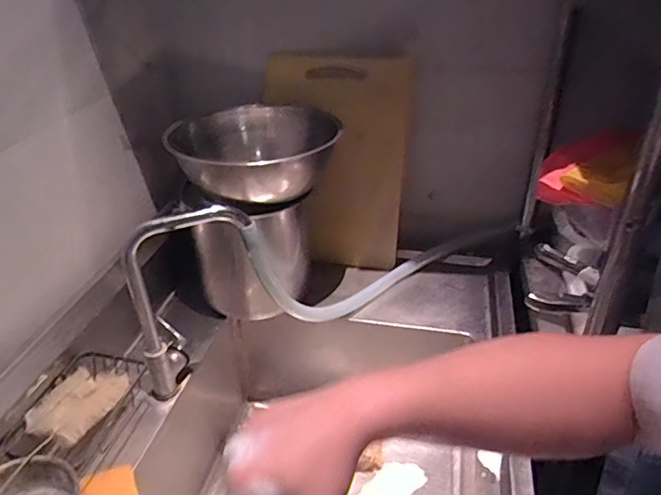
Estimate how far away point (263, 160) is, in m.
1.017
